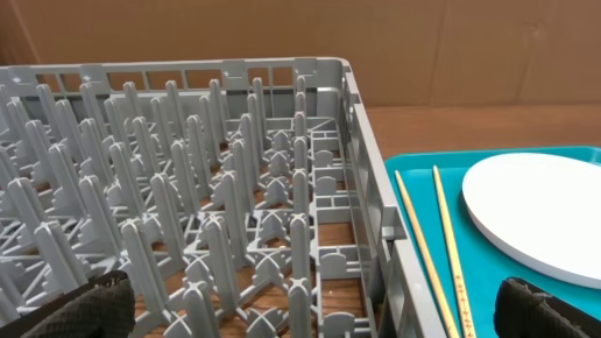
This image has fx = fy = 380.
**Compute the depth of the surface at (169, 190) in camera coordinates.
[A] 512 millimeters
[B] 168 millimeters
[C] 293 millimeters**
C

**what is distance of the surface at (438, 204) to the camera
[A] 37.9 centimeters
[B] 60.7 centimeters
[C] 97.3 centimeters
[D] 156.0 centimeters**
A

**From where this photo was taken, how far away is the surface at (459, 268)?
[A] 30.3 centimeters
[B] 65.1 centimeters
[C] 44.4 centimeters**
A

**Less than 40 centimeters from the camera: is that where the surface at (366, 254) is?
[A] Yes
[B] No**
A

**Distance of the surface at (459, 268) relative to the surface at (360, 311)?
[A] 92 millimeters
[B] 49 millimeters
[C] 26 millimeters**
A

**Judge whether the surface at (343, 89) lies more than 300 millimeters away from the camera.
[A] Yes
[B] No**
A

